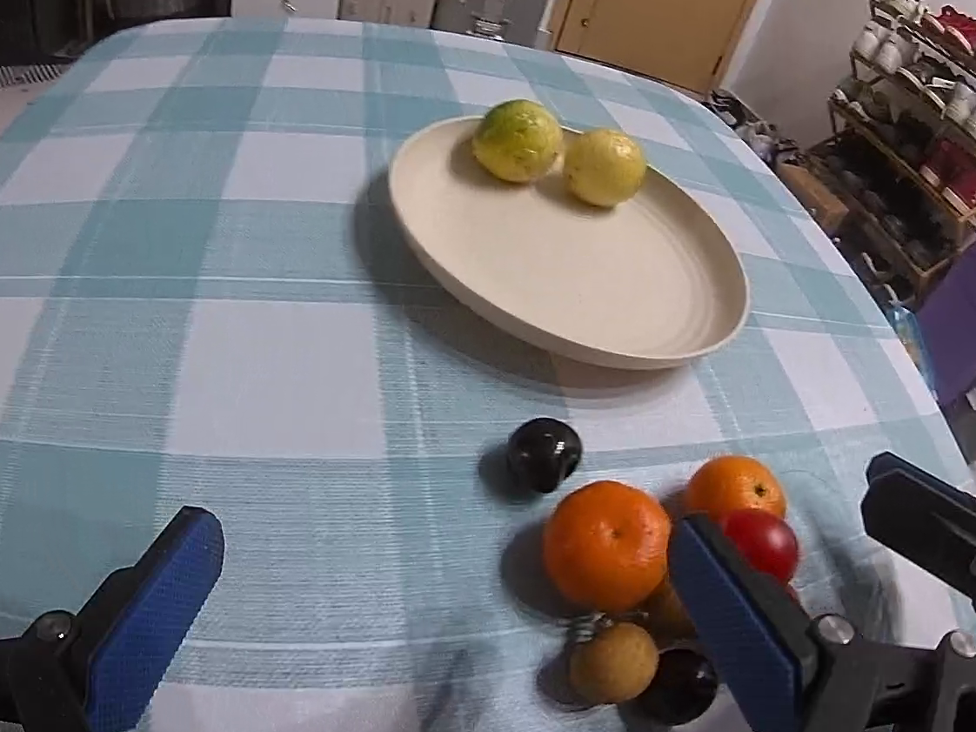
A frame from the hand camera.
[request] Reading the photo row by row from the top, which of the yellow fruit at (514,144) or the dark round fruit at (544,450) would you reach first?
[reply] the yellow fruit
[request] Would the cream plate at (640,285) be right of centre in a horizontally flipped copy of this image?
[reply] no
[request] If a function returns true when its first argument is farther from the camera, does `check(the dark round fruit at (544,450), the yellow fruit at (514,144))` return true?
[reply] no
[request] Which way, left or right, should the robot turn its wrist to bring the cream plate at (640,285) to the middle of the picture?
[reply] right
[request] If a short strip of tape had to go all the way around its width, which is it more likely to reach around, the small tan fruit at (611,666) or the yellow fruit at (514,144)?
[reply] the small tan fruit
